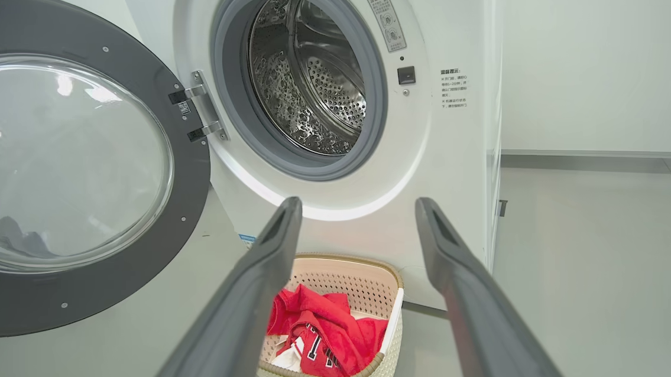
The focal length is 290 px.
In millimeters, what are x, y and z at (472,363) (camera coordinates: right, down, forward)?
(30, 39, 60)

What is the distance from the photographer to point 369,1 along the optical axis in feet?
1.167

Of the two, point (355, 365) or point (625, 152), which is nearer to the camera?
point (355, 365)

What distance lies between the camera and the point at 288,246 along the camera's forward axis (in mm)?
92

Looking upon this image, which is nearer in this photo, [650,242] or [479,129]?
[479,129]

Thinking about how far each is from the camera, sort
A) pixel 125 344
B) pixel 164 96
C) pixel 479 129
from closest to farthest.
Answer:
pixel 479 129
pixel 164 96
pixel 125 344

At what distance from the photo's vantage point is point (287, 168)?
22.04 inches

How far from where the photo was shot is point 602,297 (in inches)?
19.91

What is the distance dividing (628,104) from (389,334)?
860 millimetres

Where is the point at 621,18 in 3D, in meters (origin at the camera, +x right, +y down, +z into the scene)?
(0.664, -0.398, 0.631)

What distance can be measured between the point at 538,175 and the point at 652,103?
1.082 feet

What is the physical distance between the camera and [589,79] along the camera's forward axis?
2.365 ft

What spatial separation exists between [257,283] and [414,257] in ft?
1.556

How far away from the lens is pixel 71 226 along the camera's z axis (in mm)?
445

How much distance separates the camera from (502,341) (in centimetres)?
5.8

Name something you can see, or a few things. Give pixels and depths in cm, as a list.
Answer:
- washing machine [443, 144]: 38.7 cm

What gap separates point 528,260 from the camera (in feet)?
2.092
